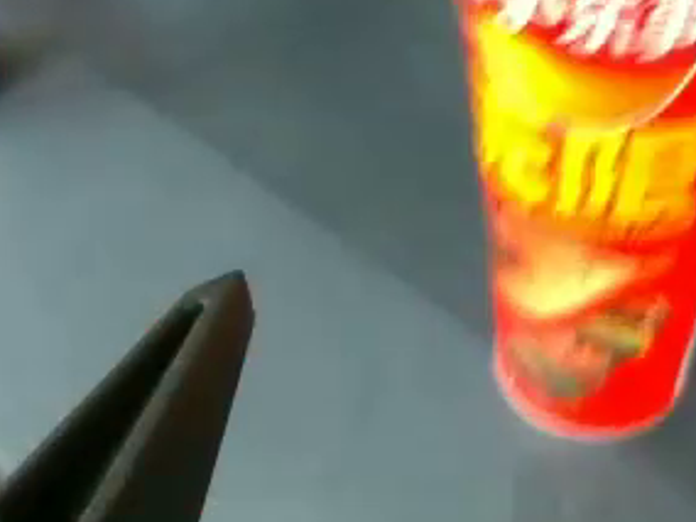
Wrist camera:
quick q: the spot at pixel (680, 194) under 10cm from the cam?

No

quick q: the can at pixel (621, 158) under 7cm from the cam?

No

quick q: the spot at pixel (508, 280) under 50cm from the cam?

Yes

